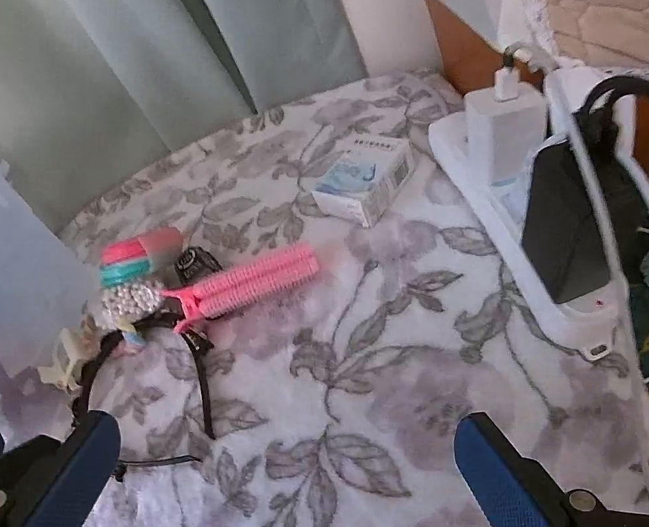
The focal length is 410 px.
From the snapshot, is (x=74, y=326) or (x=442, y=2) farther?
(x=74, y=326)

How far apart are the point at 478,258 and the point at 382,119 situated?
0.599 feet

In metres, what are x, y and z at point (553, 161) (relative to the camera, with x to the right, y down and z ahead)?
(0.090, -0.041, 0.137)

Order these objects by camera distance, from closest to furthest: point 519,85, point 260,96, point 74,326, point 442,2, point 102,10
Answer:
point 519,85
point 442,2
point 102,10
point 74,326
point 260,96

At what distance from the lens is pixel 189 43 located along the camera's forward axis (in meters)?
0.337

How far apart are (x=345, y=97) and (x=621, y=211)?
1.090ft

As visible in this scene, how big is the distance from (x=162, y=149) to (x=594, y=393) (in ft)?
1.550

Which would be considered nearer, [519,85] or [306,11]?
[519,85]

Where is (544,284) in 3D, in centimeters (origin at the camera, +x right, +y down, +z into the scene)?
(10.6, 0.8, 17.5)

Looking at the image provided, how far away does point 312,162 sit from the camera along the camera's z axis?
1.151 ft

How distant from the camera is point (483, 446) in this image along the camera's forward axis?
89mm

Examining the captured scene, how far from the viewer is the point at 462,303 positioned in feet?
0.711

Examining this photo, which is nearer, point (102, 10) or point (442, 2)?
point (442, 2)

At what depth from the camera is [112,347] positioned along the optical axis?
0.288 metres

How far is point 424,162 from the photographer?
299 mm

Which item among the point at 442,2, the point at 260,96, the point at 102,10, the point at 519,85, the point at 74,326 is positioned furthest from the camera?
the point at 260,96

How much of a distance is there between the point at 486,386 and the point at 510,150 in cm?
12.8

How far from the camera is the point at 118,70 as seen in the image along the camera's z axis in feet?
1.119

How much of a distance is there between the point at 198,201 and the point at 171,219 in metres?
0.034

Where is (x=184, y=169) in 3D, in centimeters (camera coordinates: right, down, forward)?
(-15.9, -11.1, 44.0)

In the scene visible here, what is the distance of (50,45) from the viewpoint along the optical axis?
30.2 cm

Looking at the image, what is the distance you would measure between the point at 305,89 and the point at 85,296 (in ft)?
1.063

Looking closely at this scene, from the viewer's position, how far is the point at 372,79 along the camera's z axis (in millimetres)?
408
